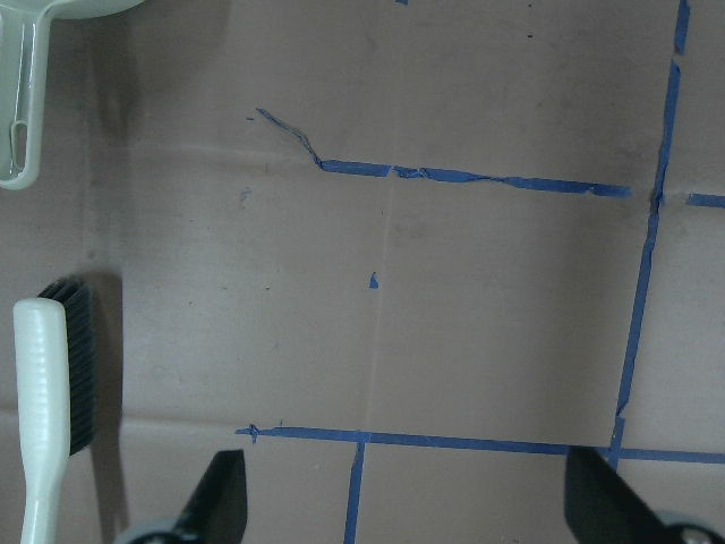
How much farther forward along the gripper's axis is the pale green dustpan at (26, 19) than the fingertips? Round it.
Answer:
23 cm
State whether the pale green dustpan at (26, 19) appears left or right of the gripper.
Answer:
left
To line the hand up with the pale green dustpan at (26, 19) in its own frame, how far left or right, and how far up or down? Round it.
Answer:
left: 25 cm, up: 21 cm
